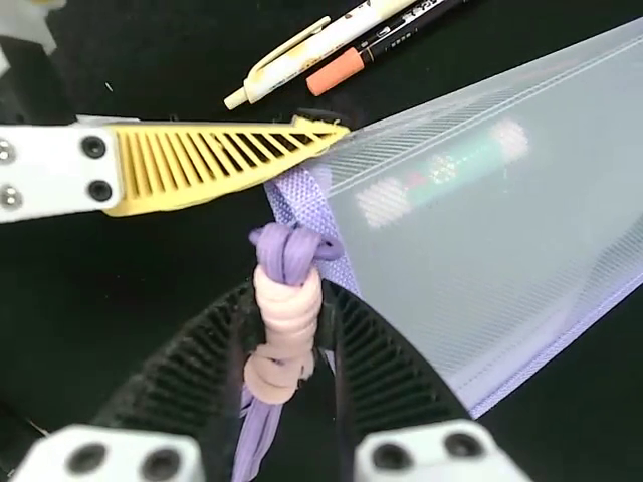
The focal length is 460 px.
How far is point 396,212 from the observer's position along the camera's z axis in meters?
0.222

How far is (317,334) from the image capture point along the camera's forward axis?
0.126m

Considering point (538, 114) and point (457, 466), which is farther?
point (538, 114)

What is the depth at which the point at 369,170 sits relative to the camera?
0.709ft

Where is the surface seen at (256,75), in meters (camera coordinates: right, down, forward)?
(-0.027, -0.072, 0.204)

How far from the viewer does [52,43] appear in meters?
0.208

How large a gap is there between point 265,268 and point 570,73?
0.621 feet

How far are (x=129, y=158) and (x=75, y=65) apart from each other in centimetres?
12.9

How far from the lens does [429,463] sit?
0.073 metres

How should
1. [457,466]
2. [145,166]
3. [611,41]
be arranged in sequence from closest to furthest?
1. [457,466]
2. [145,166]
3. [611,41]

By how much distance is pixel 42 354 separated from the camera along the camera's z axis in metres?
0.241

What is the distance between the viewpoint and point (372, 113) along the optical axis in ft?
0.723

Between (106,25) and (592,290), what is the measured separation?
0.277 m

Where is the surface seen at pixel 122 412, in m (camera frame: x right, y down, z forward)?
(-0.036, 0.033, 0.085)

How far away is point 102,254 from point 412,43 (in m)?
0.183

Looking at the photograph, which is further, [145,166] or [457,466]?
[145,166]

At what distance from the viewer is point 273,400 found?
5.40 inches

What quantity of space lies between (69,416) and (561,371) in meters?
0.274

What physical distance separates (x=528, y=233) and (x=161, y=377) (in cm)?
20.4

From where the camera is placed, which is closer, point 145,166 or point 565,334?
point 145,166

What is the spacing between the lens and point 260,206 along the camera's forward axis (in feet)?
0.752

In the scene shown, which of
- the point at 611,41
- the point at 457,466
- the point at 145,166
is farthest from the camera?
the point at 611,41

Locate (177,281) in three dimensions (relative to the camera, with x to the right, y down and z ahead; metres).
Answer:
(-0.072, 0.023, 0.236)
